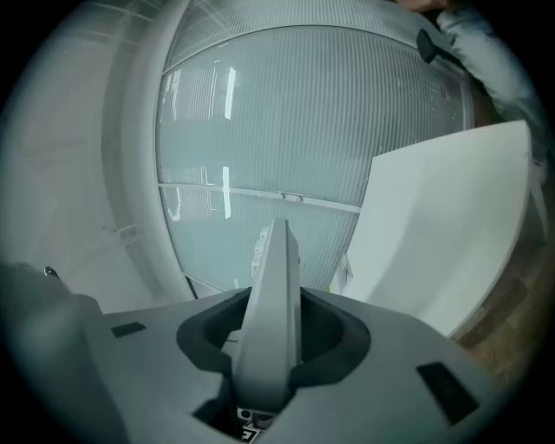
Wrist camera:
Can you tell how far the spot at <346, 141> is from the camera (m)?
Roughly 0.356 m from the viewpoint.
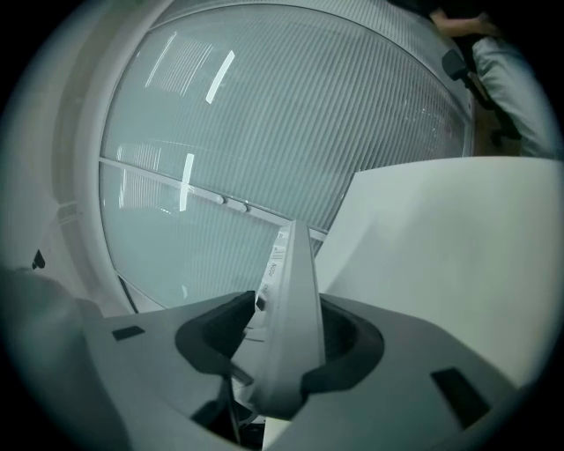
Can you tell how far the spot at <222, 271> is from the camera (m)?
Roughly 0.537 m from the viewpoint.
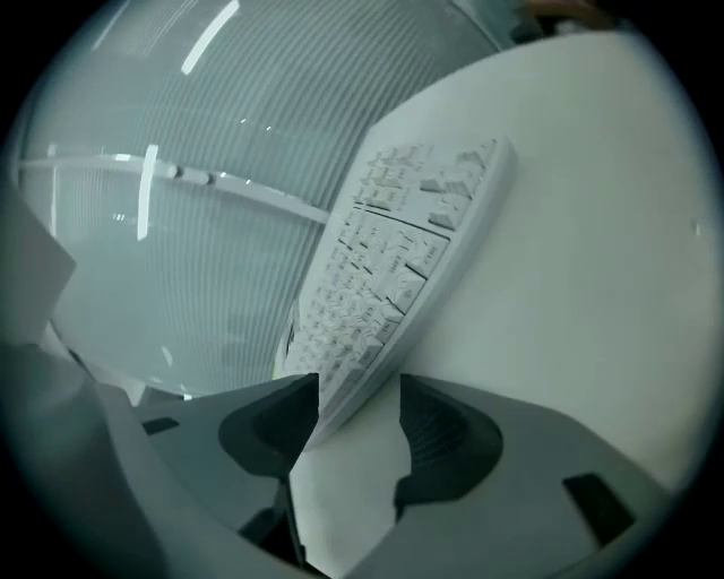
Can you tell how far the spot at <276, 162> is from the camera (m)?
Roughly 0.315 m from the viewpoint.
